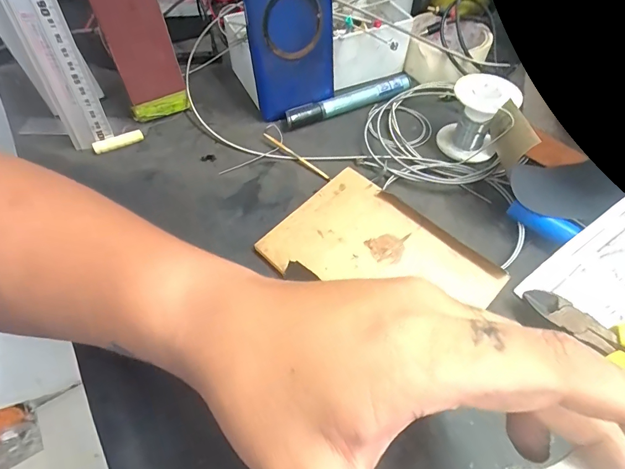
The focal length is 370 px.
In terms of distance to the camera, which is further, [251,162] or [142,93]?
[142,93]

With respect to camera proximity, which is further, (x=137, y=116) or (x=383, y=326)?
(x=137, y=116)

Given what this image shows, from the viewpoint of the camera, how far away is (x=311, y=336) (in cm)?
12.6

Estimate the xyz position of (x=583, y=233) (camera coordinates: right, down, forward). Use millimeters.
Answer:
(190, -1, 259)

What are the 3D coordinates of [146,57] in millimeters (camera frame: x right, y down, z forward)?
(-147, -156, 326)

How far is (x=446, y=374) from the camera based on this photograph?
0.11m

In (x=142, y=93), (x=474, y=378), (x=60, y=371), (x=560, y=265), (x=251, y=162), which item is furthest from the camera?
(x=60, y=371)

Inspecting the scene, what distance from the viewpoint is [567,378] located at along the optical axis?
0.333ft

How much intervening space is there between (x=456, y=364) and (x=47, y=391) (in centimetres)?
108.2

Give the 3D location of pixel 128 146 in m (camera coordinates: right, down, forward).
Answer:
(-0.168, -0.080, 0.337)

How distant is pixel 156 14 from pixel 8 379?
824 mm

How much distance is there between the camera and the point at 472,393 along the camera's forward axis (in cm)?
10.5

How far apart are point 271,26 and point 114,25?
12.7 centimetres

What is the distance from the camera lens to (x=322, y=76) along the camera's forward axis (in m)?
0.37

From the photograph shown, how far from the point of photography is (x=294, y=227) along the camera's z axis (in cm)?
28.1

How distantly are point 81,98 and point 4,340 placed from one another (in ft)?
2.14

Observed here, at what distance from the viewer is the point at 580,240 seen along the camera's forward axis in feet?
0.85

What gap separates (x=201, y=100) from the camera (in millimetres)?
385

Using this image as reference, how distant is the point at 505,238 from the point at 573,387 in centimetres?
20.7

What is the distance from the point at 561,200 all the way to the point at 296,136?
249 mm

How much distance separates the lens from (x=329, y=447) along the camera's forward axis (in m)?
0.12

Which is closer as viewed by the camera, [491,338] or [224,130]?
[491,338]

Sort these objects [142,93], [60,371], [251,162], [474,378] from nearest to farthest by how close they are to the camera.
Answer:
[474,378] < [251,162] < [142,93] < [60,371]
